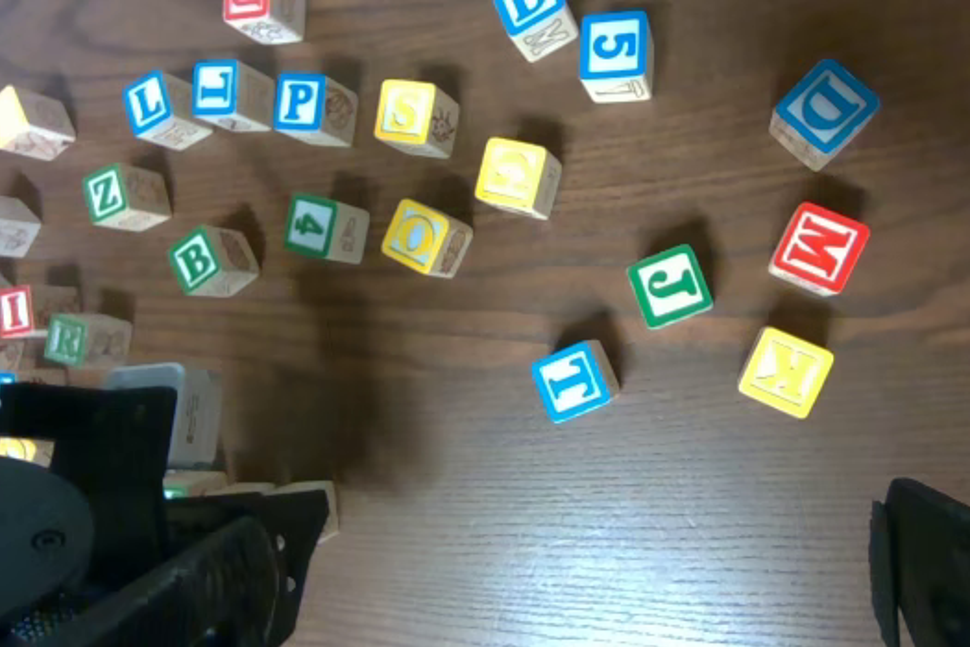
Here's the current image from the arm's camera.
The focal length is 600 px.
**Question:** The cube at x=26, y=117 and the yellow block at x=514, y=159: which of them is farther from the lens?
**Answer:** The cube.

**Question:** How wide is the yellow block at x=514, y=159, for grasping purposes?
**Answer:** ~29mm.

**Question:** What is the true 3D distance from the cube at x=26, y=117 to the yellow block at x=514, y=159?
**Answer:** ~326mm.

